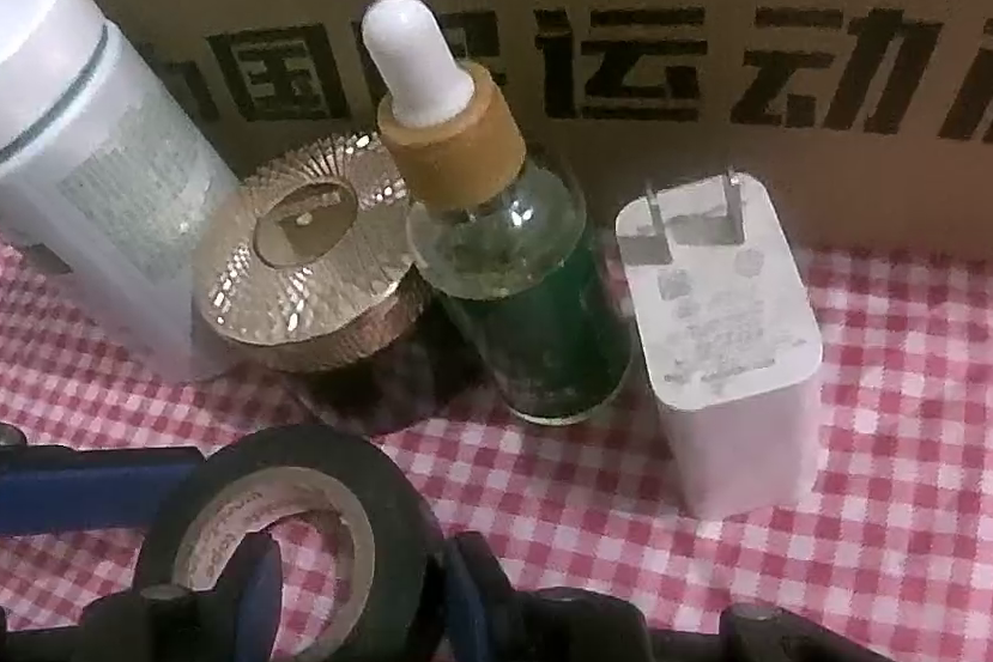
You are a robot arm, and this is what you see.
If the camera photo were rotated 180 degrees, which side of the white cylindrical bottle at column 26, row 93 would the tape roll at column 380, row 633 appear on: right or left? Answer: left
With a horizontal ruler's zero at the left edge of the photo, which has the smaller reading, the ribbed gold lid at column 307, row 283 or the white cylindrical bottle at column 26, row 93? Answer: the white cylindrical bottle
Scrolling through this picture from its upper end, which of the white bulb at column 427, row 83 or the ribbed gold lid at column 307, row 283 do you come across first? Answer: the white bulb
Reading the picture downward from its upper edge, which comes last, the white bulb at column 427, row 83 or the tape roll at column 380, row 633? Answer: the tape roll
